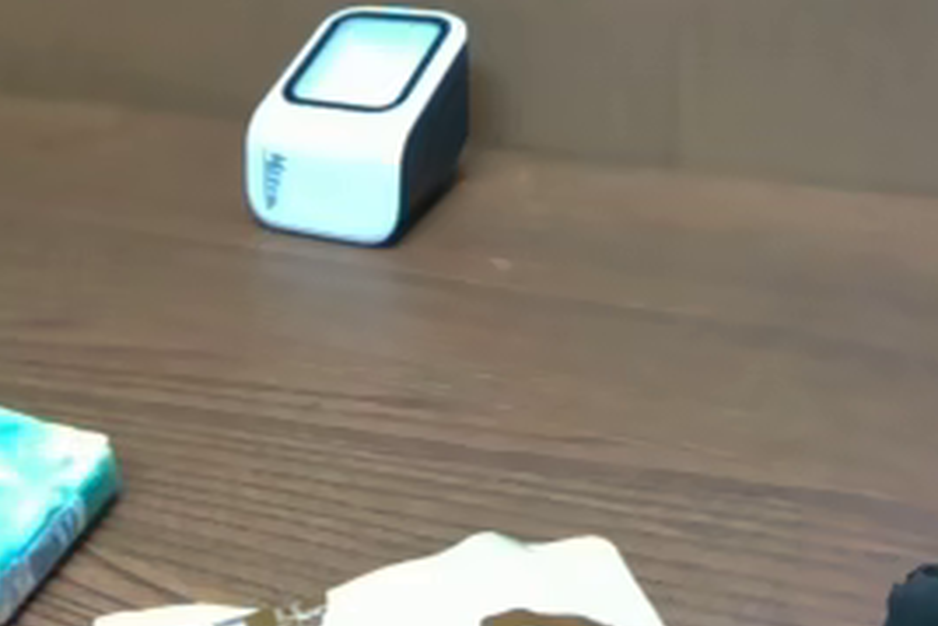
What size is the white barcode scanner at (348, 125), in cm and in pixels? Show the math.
Physical size: about 11.7 cm
Endpoints: (253, 125), (467, 125)
Size in pixels = 467 - 253 = 214 px
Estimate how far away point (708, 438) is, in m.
0.413
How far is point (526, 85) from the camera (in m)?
0.659
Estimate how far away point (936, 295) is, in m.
0.488
